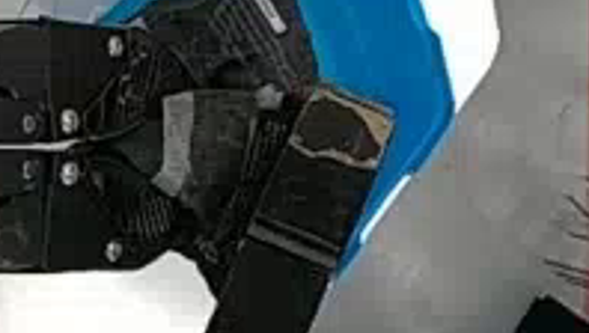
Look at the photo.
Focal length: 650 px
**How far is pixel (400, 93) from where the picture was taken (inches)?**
Approximately 23.3 inches.

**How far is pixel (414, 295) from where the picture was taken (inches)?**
Approximately 118.4 inches.

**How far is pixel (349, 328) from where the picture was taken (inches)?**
Approximately 103.3 inches.

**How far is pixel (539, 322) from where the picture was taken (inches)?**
Approximately 175.6 inches.

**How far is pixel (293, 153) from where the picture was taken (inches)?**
Approximately 6.9 inches.

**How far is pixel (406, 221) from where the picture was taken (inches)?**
Approximately 102.8 inches.

